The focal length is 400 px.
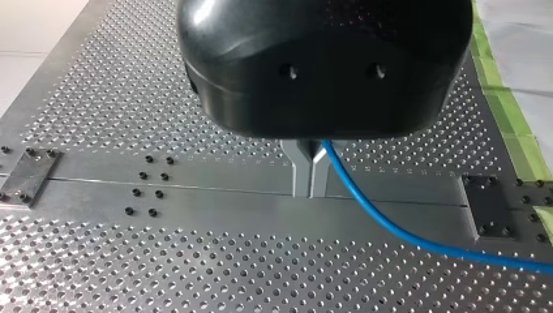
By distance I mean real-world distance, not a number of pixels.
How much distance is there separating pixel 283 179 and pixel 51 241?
0.303 m

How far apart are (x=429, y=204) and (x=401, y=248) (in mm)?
84

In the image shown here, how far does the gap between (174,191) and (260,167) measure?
0.407 feet

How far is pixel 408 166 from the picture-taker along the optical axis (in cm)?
57.9

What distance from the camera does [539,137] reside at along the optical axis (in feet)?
2.047

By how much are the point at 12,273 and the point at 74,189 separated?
0.415 ft

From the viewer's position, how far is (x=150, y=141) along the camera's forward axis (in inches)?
23.60

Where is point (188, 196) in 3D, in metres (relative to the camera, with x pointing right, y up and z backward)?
(-0.125, -0.037, -0.535)

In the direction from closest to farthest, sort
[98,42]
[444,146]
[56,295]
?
[56,295] → [444,146] → [98,42]

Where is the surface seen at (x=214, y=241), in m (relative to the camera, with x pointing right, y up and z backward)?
(-0.083, -0.091, -0.494)

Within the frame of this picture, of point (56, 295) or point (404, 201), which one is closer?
point (56, 295)

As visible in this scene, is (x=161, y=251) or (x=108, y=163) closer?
(x=161, y=251)

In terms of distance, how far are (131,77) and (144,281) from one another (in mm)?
389

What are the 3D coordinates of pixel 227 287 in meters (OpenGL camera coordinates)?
(-0.061, -0.136, -0.454)

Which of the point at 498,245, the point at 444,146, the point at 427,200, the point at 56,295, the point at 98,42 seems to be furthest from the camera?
the point at 98,42

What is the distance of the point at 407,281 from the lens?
0.464 m

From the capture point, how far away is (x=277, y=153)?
0.590 meters

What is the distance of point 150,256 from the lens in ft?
1.564

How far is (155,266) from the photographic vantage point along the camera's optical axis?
1.538 ft

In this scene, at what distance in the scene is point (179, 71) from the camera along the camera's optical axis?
2.337ft

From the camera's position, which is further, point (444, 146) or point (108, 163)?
point (444, 146)

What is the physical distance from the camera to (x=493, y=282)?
46.8 centimetres

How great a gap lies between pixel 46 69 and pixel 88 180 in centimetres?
28.8
